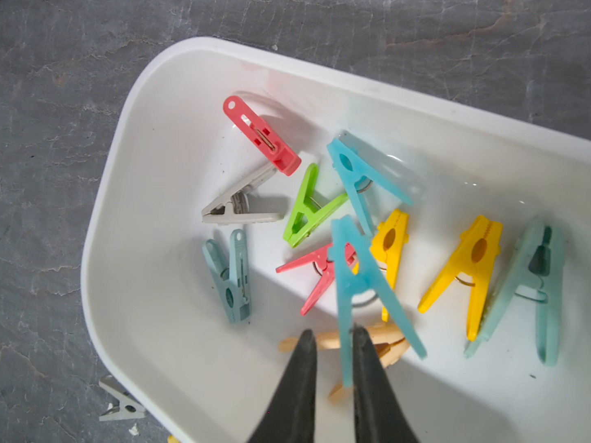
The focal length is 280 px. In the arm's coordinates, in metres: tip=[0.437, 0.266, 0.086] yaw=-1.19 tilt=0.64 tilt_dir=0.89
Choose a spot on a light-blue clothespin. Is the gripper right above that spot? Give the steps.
Light-blue clothespin: at (533, 270)
Where the gripper would land: (369, 297)
Offset right in the picture: about 0.077 m
Offset up in the picture: about 0.020 m
Picture right, in the arm's axes = (cos(yaw), sin(yaw)) = (cos(-1.19), sin(-1.19)) = (0.372, -0.928)
Picture up, in the arm's axes = (-sin(yaw), cos(yaw)) = (0.928, 0.372)
Move = offset right * picture right + offset up * picture up = 0.077 * (0.372, -0.928) + 0.020 * (0.928, 0.372) = (0.047, -0.064) m
Target = tip + move = (0.437, 0.266) + (0.047, -0.064) = (0.484, 0.202) m
Distance to move = sqrt(0.047^2 + (-0.064)^2) = 0.079 m
Lined up (within 0.02 m)? 0.079 >= 0.02, so no
